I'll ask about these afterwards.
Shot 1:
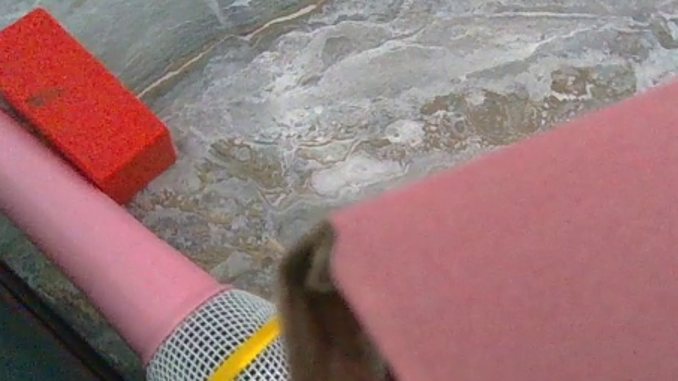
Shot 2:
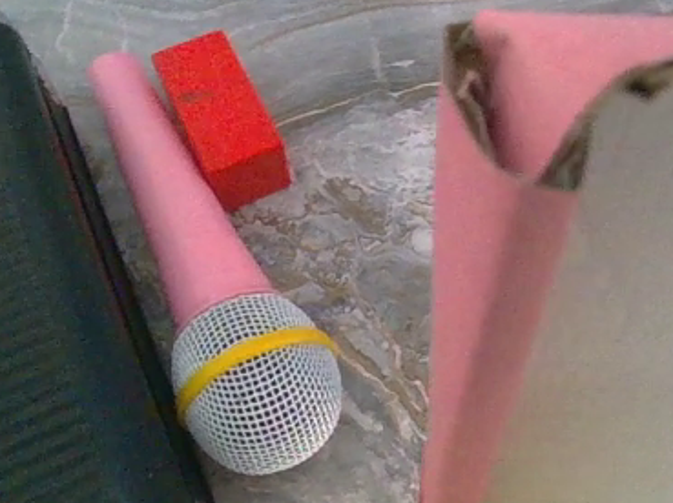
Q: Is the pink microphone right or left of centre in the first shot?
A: left
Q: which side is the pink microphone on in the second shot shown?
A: left
